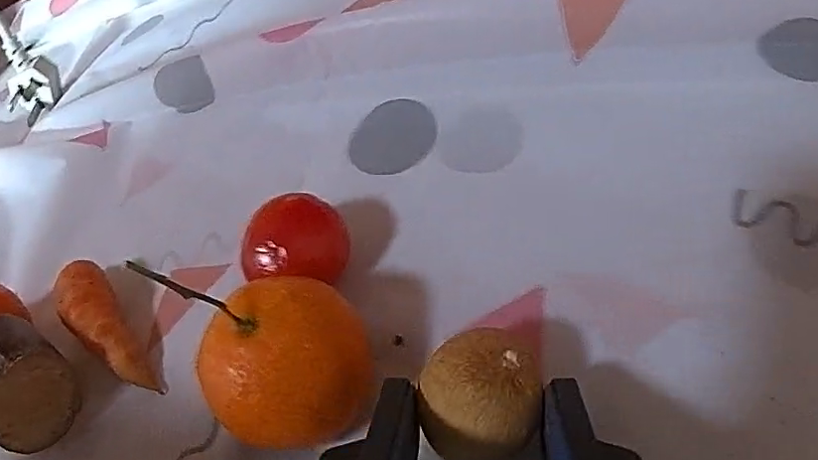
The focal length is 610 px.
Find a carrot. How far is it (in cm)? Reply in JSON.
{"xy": [85, 299], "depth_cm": 15.8}
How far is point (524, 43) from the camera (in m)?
0.193
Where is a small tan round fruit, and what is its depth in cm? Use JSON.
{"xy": [477, 380], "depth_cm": 11.1}
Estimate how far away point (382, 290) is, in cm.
16.0
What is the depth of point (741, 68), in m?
0.178
